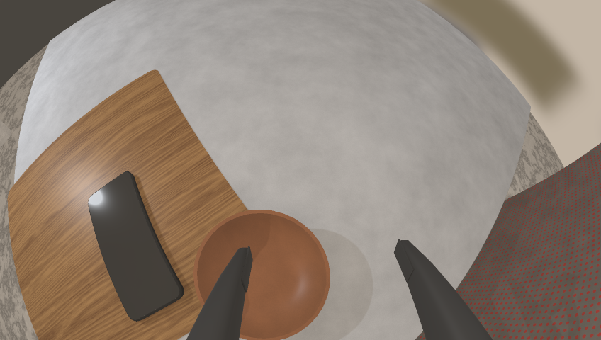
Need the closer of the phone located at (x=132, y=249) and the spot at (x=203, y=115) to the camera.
the phone located at (x=132, y=249)
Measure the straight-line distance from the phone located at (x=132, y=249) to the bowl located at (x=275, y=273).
~0.138 m
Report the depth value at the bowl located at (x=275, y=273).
About 0.181 m from the camera.
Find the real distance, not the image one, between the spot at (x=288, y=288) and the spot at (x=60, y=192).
It comes to 0.306 m.
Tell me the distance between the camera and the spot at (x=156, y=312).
0.150 m.
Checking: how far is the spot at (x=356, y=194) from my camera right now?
Its depth is about 0.229 m.
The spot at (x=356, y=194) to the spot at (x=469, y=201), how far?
Around 0.174 m.
